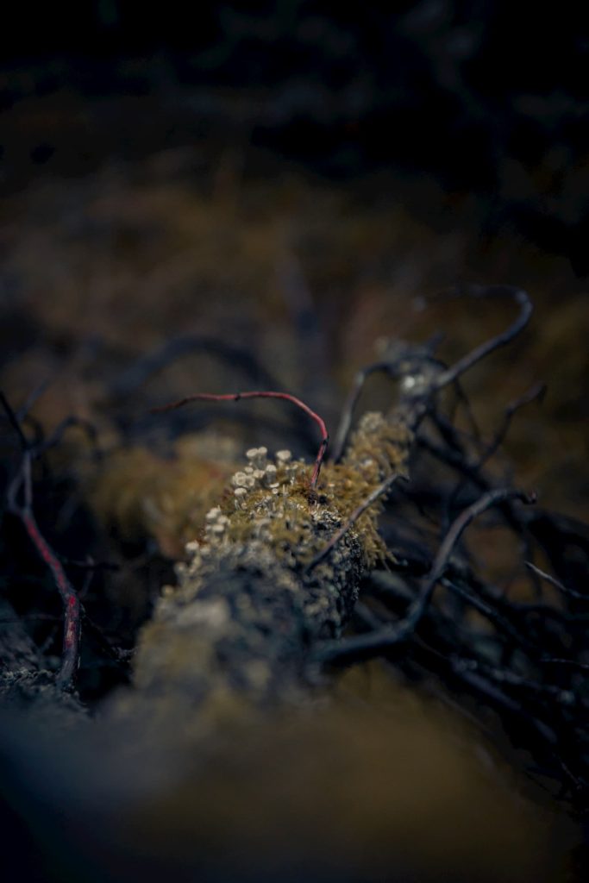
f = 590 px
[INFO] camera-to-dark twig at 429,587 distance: 0.20 meters
